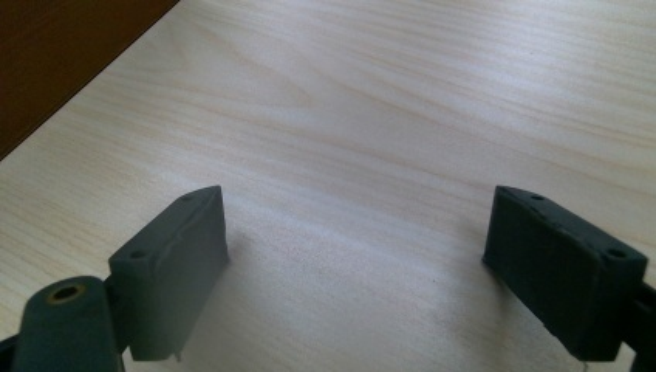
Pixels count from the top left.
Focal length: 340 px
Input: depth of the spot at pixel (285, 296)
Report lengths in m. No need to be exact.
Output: about 0.10 metres
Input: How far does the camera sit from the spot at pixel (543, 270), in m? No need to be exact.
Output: about 0.07 metres
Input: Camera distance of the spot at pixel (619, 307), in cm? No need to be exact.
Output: about 6 centimetres
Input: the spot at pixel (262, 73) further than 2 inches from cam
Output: yes
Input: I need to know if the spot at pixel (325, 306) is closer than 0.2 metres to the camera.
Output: yes
